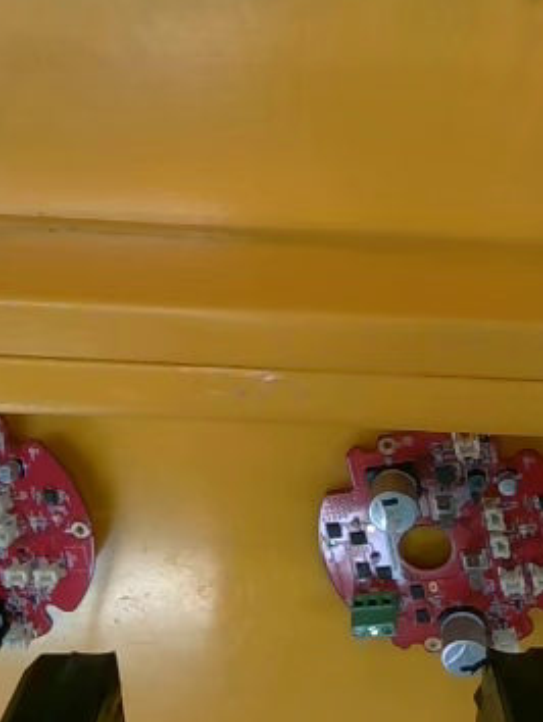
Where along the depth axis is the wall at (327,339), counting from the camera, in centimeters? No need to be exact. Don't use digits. Twenty centimetres.
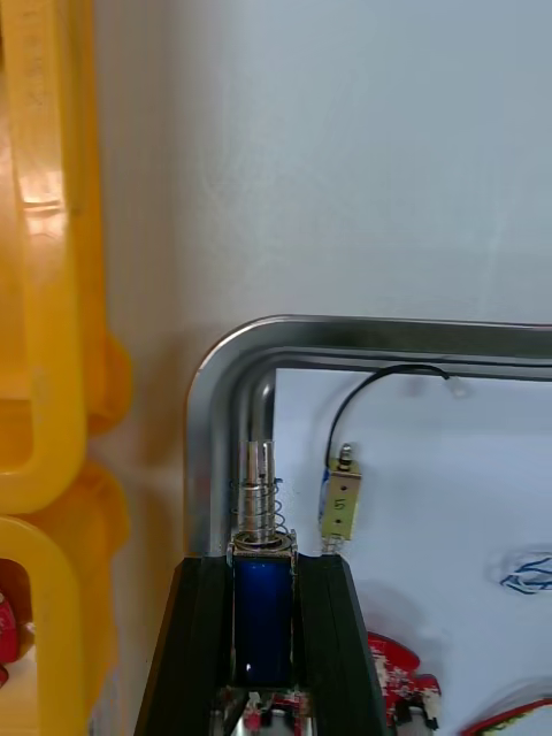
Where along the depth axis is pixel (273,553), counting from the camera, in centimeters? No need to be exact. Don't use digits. Ten centimetres.
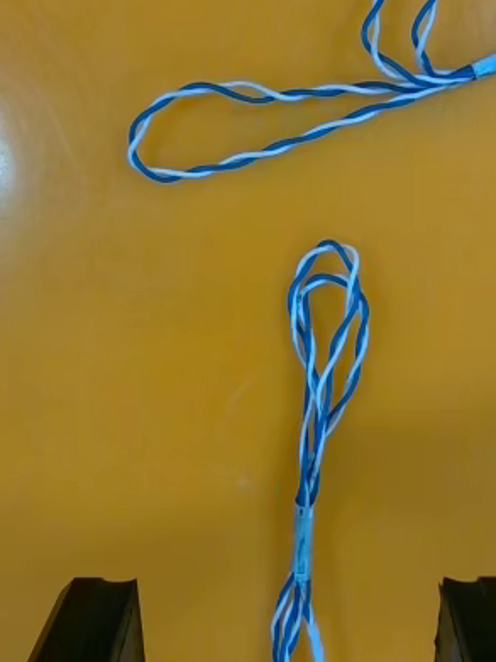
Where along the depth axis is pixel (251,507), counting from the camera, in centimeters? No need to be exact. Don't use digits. Sixteen centimetres.
